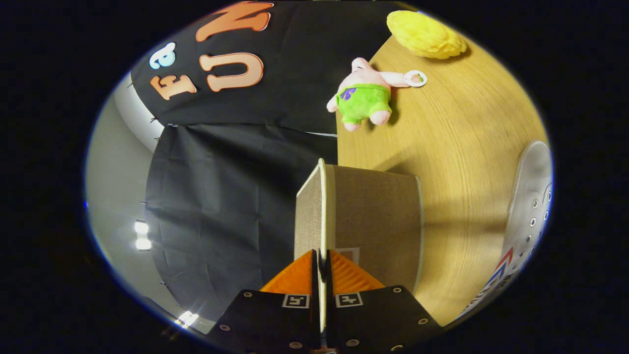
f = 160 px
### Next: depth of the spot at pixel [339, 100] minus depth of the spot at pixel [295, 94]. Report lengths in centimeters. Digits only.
-41.0

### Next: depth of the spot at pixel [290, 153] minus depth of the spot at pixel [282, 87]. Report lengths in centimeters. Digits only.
30.3

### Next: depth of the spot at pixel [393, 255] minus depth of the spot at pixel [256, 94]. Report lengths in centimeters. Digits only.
-53.5

